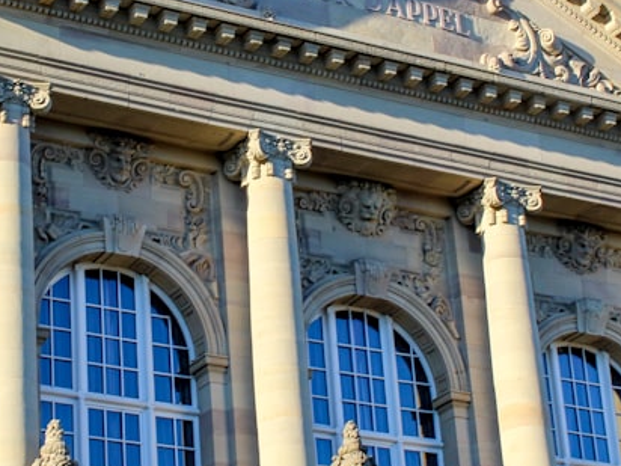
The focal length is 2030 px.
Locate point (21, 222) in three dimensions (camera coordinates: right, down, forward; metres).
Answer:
(-3.13, -0.11, 21.86)

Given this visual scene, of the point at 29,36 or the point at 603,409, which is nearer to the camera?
the point at 29,36

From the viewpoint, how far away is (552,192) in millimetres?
26170

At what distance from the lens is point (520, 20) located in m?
27.1

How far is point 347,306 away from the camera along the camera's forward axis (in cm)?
2538

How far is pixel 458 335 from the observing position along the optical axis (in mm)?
25640

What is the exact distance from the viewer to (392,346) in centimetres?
2559

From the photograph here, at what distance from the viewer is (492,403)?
2528cm

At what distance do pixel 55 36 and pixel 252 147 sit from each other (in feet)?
8.90

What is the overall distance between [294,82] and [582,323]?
5.21m

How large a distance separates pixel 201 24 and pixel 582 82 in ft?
19.4

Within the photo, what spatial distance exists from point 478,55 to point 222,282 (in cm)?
503

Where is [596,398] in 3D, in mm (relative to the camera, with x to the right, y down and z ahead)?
(3749, 2178, 27112)

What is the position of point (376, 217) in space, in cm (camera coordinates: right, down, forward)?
(82, -19, 2548)

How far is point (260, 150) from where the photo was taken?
24043 millimetres

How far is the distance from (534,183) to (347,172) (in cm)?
248

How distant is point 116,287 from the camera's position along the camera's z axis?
78.4ft

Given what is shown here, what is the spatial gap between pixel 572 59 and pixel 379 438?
5.95 meters

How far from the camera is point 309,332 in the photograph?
81.5ft
